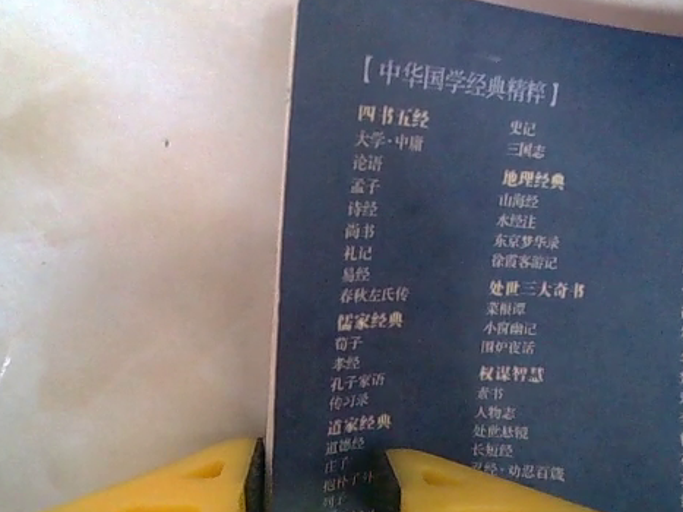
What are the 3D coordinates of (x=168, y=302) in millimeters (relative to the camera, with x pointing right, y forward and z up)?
(-26, 86, -7)

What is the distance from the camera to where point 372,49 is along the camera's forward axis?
0.276 feet

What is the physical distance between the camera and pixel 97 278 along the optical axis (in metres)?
0.08

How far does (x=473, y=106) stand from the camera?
0.09 m

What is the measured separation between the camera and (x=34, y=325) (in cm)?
8.1

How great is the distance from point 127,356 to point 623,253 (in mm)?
81

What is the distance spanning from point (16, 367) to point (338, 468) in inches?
1.98

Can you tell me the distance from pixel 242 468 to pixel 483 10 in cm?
7.7

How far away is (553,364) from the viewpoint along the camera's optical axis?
95mm

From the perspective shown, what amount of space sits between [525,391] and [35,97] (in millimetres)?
86

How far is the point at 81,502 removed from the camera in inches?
2.73

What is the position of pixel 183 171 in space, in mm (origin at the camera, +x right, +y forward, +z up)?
(-23, 83, 12)

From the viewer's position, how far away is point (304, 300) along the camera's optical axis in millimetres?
85

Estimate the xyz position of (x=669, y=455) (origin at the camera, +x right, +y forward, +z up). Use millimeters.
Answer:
(55, 98, -34)

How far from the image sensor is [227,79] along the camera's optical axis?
8.3 cm

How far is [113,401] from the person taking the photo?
86 millimetres

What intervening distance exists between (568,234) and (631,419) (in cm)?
3.3

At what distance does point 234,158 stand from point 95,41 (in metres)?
0.02
